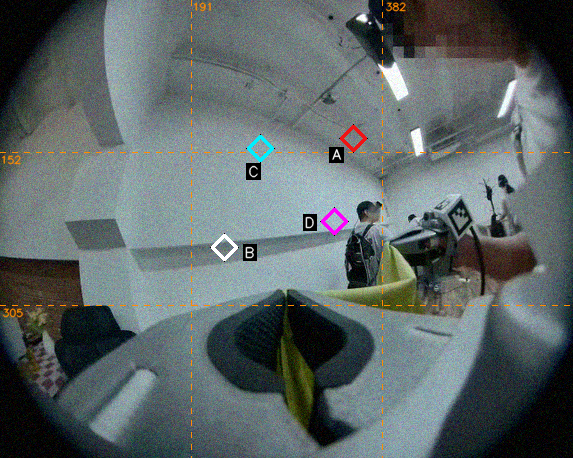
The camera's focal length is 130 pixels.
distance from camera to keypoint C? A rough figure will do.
roughly 130 centimeters
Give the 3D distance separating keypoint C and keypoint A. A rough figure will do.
roughly 169 centimeters
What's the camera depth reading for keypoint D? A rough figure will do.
roughly 173 centimeters
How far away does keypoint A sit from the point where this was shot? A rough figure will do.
roughly 192 centimeters
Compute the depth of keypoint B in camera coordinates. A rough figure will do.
roughly 105 centimeters
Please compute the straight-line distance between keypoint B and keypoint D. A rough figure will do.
roughly 136 centimeters
